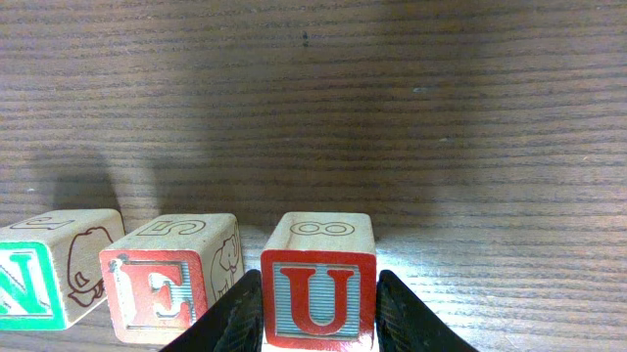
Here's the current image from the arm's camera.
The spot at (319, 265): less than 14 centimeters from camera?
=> Yes
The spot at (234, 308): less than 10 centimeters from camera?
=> Yes
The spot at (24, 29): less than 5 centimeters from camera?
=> No
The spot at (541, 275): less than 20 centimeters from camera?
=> Yes
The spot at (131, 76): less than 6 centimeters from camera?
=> No
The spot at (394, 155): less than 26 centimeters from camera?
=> Yes
